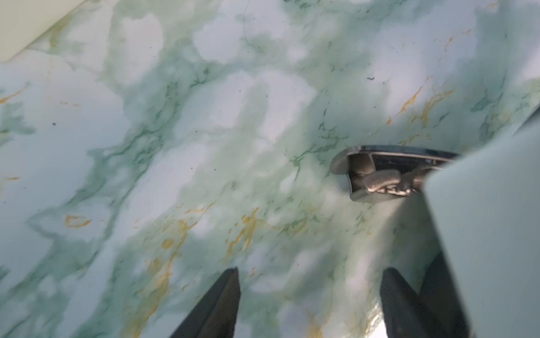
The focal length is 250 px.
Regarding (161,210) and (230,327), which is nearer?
(230,327)

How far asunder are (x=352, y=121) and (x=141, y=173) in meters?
0.112

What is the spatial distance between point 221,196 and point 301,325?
0.069 meters

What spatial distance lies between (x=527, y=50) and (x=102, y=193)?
9.72 inches

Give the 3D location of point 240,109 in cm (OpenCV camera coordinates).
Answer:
(-1.5, -3.0, 13.6)

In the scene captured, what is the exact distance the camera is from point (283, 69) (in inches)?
5.33

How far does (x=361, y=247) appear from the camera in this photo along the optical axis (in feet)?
0.413

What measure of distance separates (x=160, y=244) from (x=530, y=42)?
9.14 inches

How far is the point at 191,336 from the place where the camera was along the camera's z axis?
76 mm

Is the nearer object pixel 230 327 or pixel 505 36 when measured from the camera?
pixel 230 327

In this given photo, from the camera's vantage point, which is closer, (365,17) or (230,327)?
(230,327)

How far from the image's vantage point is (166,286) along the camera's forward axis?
13.3 centimetres

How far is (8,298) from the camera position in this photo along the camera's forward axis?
0.454 ft

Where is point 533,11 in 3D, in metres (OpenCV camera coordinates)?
(0.162, -0.090, 0.125)

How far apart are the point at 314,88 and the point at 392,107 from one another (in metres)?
0.045

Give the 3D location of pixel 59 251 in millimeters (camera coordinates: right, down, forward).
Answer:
(-98, 35, 138)

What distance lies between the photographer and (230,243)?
131 mm

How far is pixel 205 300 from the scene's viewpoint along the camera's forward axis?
0.287 ft

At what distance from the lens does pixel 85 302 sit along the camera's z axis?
13.5 centimetres

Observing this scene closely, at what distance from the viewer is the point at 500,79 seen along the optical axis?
0.124 meters
